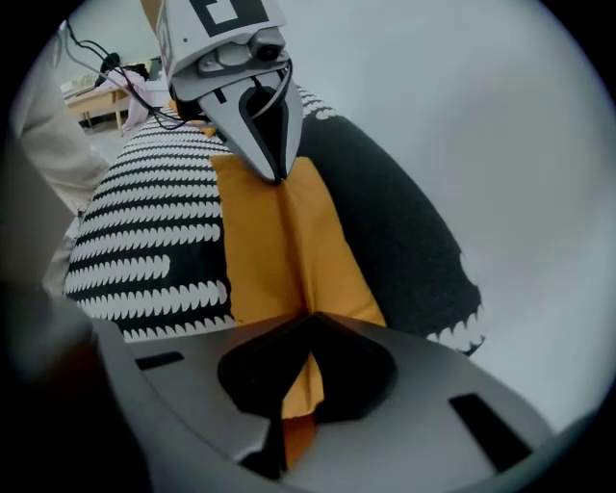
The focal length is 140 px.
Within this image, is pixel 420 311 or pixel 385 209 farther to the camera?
pixel 385 209

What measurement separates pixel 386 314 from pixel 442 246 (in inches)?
4.76

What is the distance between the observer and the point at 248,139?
0.10 m

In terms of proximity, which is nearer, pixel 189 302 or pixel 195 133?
pixel 189 302

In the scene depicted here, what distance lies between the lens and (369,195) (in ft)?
0.69

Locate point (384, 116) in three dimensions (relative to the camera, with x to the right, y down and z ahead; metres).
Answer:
(0.160, -0.278, 0.237)

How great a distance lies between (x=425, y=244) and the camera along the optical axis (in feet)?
0.55

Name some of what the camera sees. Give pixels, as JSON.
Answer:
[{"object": "cushion", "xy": [280, 245]}]

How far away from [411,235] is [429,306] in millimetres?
99

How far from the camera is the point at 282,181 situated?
14.0 centimetres

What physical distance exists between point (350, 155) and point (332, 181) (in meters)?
0.06

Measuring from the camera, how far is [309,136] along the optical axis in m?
0.30

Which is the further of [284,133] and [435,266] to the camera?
[435,266]

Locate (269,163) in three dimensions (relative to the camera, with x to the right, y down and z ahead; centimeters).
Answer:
(-3.8, -7.4, 12.3)

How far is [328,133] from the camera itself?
274 millimetres

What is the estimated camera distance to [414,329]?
0.509ft

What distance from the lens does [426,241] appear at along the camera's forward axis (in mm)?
168

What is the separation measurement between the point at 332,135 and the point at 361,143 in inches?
2.82
